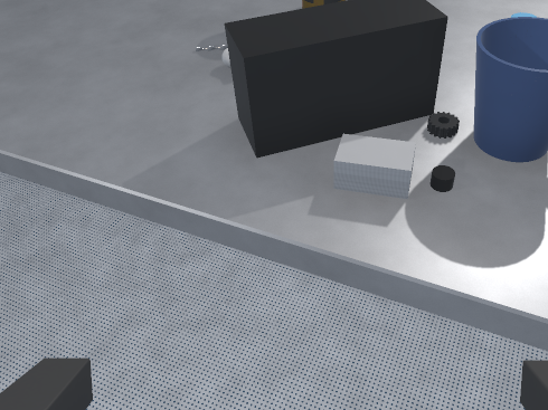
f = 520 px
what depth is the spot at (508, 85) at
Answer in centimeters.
Close to 35.1 centimeters.
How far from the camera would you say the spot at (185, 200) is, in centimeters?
It's 39.8 centimeters away.
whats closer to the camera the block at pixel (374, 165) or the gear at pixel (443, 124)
It looks like the block is nearer.
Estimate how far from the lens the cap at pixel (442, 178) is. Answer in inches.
About 14.8 inches.
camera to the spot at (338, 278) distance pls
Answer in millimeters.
363 millimeters from the camera.
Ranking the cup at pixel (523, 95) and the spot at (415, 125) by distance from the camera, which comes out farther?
The more distant is the spot at (415, 125).
